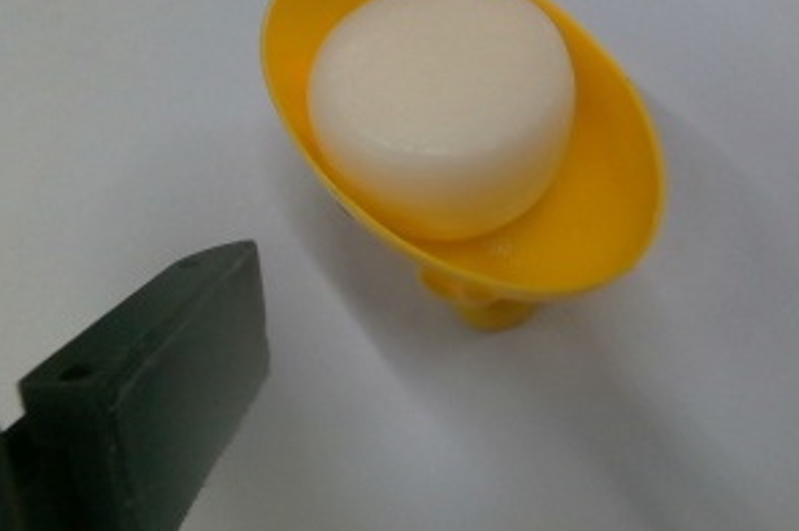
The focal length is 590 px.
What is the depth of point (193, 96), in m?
0.23
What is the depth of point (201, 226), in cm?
19.7
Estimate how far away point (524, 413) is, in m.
0.16
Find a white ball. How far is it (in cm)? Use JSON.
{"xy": [442, 90], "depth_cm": 13.6}
